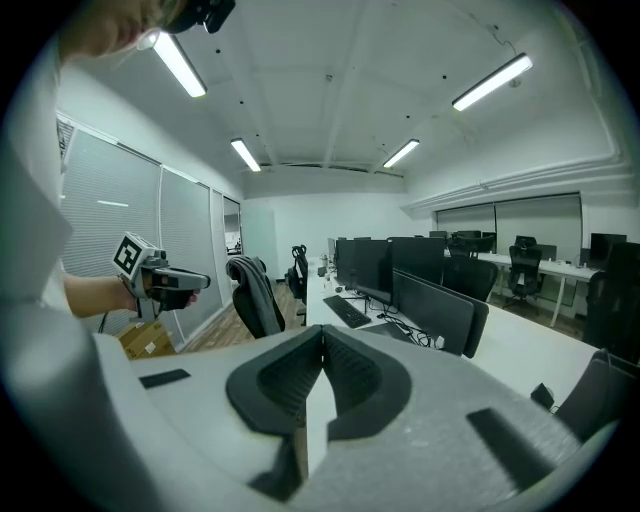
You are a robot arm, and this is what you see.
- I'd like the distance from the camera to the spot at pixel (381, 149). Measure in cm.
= 339
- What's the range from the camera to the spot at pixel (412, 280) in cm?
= 72
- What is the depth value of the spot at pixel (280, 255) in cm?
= 422
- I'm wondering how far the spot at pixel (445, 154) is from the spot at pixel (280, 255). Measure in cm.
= 507
